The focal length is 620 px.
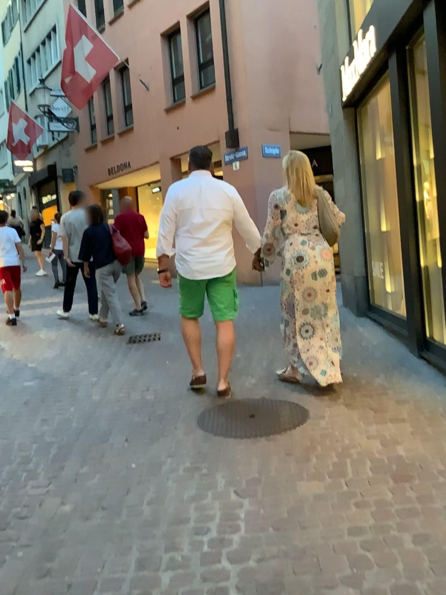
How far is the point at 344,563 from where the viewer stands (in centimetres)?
229

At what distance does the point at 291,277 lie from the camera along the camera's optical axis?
14.3 ft

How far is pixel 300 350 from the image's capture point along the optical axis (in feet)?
14.4

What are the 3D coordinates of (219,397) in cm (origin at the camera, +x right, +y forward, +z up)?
(-3, 446, -71)

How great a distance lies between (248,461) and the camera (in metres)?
3.29

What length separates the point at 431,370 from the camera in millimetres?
4434

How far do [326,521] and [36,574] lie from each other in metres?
1.16

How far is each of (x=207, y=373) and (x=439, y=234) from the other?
1.89 m

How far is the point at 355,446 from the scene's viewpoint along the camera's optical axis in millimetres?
3336

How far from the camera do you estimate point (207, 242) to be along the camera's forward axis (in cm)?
426

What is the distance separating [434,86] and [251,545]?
300 centimetres

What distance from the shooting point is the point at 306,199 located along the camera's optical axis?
4.33 m

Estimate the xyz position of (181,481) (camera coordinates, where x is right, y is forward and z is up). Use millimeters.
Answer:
(-206, 3121, -907)

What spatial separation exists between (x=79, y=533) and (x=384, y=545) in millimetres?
1259

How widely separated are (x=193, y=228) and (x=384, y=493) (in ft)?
7.14

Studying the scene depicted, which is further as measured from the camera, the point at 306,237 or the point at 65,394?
the point at 65,394

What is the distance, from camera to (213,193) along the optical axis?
4.26 m

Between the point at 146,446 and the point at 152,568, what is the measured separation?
1.26 m

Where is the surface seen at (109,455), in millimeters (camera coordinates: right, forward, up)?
(-644, 3543, -887)
